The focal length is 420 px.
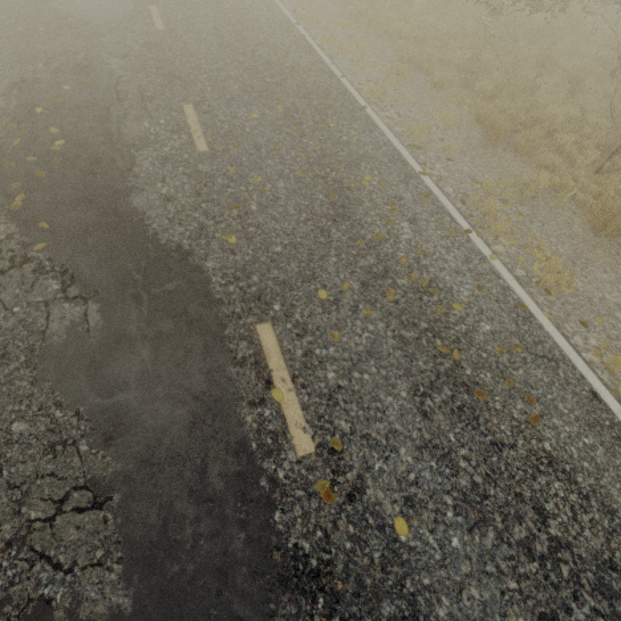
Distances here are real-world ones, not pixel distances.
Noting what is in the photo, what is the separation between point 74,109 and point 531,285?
25.8 ft

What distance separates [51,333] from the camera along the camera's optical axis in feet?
14.5

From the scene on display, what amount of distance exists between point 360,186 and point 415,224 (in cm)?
112

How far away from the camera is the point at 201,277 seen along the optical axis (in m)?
5.10

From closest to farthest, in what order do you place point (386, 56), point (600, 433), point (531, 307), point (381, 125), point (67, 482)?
point (67, 482)
point (600, 433)
point (531, 307)
point (381, 125)
point (386, 56)

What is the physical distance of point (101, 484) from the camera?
144 inches

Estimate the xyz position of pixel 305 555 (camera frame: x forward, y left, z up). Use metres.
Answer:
(3.57, 0.05, -1.96)

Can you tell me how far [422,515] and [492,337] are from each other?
239cm

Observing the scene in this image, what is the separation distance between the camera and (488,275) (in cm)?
604

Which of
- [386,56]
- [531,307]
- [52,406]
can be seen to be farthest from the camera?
[386,56]

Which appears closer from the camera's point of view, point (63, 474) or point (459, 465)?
point (63, 474)

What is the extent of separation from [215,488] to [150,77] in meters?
7.66

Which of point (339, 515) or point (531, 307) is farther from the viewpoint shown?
point (531, 307)

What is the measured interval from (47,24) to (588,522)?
1256cm

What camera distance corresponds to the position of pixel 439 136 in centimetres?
861

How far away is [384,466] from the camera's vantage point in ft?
13.4

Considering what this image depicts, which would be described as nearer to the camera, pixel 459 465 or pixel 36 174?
pixel 459 465

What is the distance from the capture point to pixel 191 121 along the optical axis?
7113 mm

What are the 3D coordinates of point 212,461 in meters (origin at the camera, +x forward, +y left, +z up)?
(3.88, 0.88, -1.34)

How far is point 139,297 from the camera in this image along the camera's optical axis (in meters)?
4.80

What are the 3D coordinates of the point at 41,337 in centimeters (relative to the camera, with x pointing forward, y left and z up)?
(437, 281, -27)

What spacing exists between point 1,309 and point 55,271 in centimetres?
68

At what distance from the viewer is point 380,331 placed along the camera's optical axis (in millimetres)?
5041
